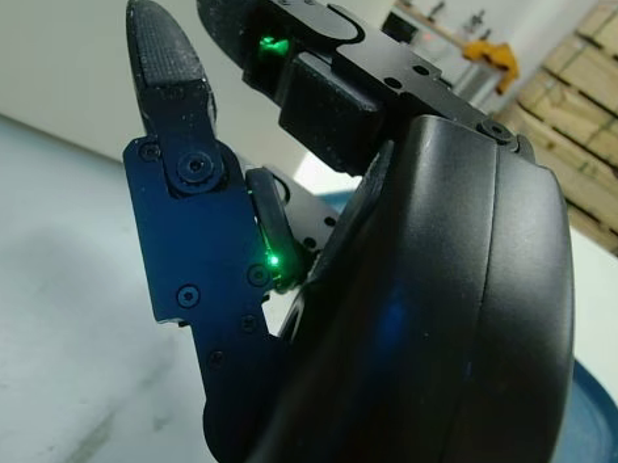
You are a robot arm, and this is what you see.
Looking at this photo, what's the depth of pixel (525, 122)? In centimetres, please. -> 315.9 cm
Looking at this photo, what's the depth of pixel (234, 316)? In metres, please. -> 0.076 m
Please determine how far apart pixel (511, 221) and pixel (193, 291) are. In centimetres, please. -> 5.8 cm
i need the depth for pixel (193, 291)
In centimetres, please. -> 7.6 cm
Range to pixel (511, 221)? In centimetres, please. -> 6.8 cm
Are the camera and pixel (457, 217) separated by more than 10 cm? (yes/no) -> no
